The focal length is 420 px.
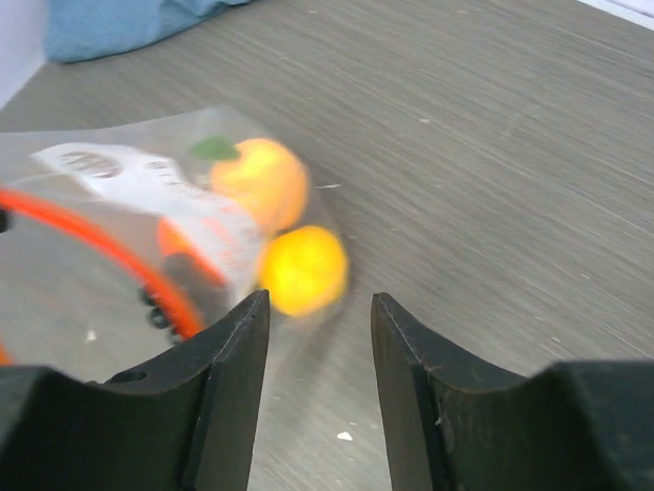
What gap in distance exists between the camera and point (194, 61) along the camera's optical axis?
19.83 inches

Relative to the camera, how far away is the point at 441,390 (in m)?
0.063

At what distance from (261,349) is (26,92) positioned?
591 millimetres

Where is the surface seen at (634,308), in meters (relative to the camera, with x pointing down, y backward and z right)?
(0.055, -0.356, 0.267)

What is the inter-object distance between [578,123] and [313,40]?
302mm

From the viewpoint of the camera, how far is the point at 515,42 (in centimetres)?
44.6

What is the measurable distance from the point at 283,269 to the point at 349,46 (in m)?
0.292

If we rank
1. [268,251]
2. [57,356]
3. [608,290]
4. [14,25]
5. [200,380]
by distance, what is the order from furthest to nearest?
[14,25]
[57,356]
[608,290]
[268,251]
[200,380]

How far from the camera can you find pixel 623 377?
0.112ft

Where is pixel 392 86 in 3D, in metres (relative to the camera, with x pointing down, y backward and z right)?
(-0.173, -0.453, 0.071)

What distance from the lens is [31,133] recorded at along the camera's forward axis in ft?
1.681

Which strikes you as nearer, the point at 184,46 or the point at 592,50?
the point at 592,50

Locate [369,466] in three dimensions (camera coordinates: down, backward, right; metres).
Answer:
(0.191, -0.353, 0.036)

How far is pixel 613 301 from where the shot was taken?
0.360 meters

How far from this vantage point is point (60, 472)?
1.53 inches

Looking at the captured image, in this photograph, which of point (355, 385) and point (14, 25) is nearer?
point (355, 385)

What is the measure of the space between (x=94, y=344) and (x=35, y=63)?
392 mm

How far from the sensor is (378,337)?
5.09 inches

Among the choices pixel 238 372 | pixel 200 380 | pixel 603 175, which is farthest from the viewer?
pixel 603 175

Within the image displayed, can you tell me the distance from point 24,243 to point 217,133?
25.5cm

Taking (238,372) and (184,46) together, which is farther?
(184,46)

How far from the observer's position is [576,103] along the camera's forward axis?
0.416m

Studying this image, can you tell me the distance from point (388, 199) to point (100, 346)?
0.330m
